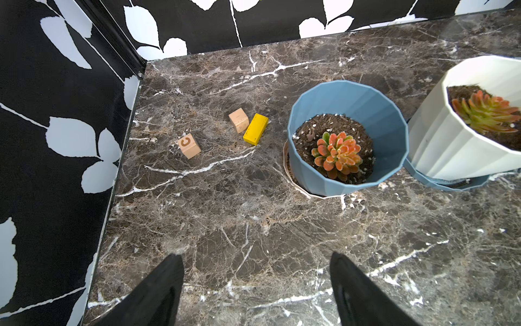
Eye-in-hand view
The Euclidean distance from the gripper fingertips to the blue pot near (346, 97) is 24.8 centimeters.
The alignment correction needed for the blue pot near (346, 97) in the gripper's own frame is 13.0 centimeters right and 4.2 centimeters up.
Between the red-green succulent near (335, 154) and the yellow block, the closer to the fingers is the red-green succulent.
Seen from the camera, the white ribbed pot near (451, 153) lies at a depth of 23.4 centimeters.
